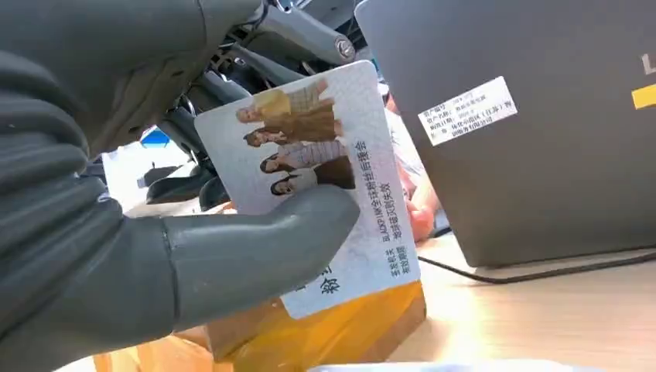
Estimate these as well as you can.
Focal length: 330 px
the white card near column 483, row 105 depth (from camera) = 25 cm
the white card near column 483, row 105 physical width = 3 cm
